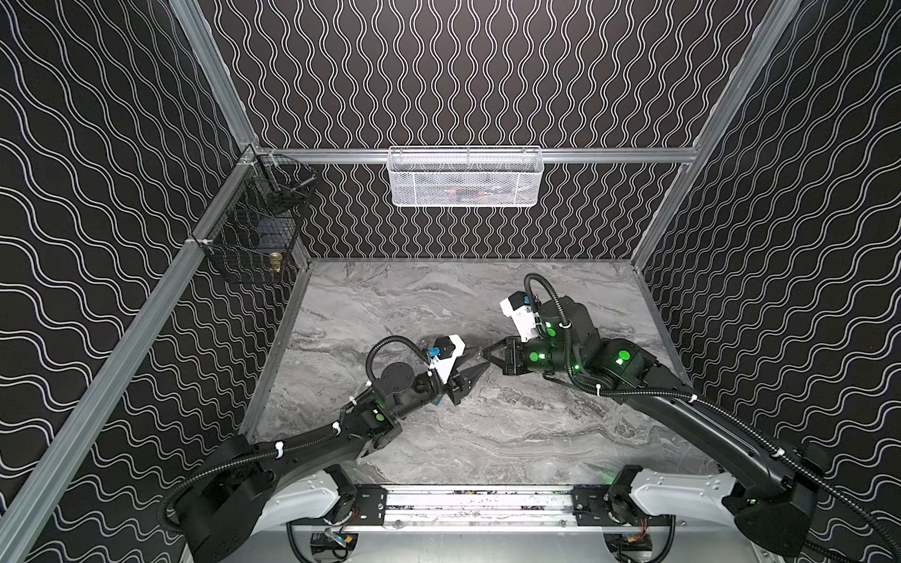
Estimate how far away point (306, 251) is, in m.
1.229
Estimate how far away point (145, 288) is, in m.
0.617
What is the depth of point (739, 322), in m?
0.804
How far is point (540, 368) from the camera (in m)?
0.589
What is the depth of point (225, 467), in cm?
42.2
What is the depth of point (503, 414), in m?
0.888
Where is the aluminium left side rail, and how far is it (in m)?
(143, 321), 0.592 m
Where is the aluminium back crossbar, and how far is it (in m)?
(264, 154), 0.922 m
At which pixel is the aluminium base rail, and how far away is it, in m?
(436, 506), 0.771 m
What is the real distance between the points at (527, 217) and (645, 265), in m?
0.472
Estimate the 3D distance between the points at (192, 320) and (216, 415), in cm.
24.0
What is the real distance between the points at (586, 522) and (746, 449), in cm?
43.7
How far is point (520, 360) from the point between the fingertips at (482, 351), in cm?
10.4
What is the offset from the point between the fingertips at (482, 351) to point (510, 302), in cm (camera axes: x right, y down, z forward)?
4.7, -9.7, -4.8
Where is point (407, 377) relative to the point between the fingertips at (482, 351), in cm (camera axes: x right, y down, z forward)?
-13.6, 2.8, -10.1
